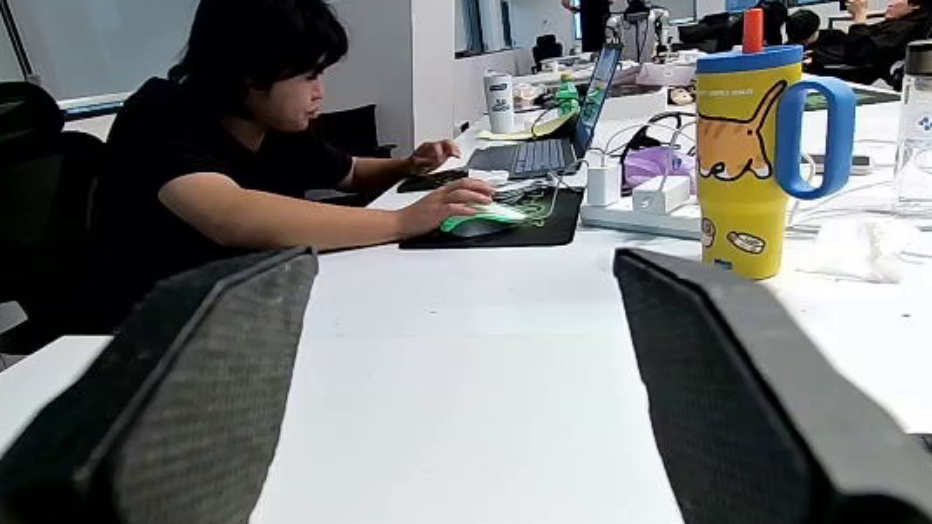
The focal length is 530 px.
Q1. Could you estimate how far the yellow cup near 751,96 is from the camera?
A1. About 0.448 metres.

